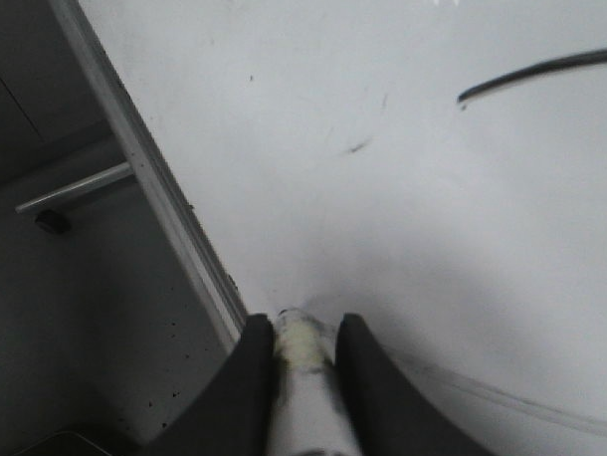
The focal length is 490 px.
the depth at the surface at (410, 230)?
=> The z-distance from the camera to the surface at (410, 230) is 13.3 centimeters.
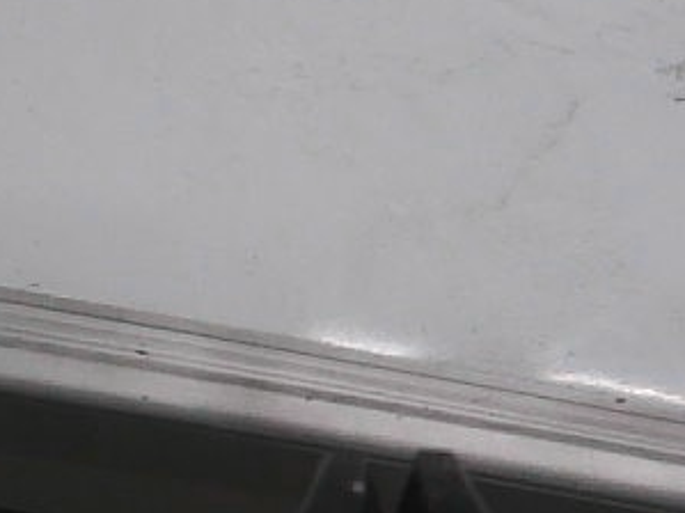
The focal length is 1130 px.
the depth at the surface at (546, 40)?
=> The z-distance from the camera to the surface at (546, 40) is 22.1 centimeters.
